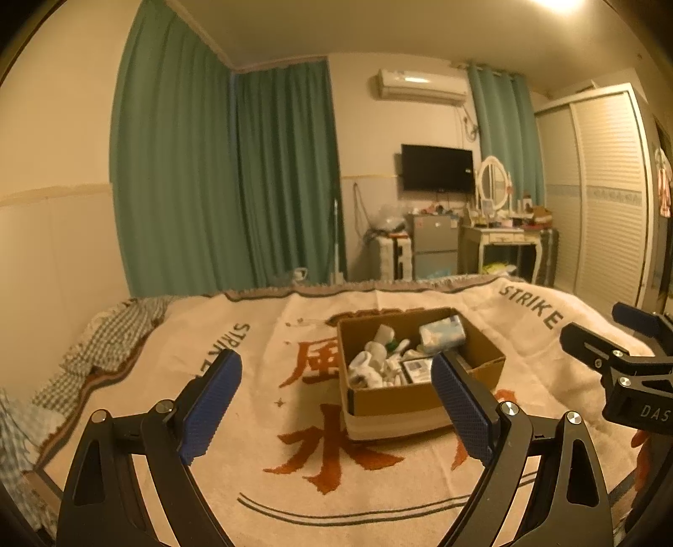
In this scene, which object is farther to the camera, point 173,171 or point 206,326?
point 173,171

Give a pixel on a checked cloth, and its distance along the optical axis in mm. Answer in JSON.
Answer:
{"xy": [114, 337], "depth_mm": 541}

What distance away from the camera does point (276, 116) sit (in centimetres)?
202.0

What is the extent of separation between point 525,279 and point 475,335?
7.907 feet

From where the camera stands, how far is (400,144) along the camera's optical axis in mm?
2039

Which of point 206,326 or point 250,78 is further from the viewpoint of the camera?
point 250,78

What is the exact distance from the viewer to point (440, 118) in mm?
1938

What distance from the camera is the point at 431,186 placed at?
209.3 cm

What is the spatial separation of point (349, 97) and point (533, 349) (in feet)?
7.951

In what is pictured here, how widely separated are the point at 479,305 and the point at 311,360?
439mm

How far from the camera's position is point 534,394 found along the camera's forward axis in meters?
0.303

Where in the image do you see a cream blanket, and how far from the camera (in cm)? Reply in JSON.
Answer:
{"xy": [253, 455], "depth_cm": 27.4}

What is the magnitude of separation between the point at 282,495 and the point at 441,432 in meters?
0.223

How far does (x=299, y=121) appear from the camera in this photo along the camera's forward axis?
2.033 m

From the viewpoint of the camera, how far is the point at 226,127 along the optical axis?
5.968ft

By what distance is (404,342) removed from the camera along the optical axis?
1.395 ft

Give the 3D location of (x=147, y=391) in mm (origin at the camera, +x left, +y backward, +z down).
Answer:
(315, -327, 182)

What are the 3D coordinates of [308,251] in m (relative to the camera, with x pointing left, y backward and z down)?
(0.232, -2.351, -0.286)

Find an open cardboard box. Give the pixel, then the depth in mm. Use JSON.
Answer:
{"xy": [391, 402], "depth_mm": 263}

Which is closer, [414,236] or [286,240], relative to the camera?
[414,236]
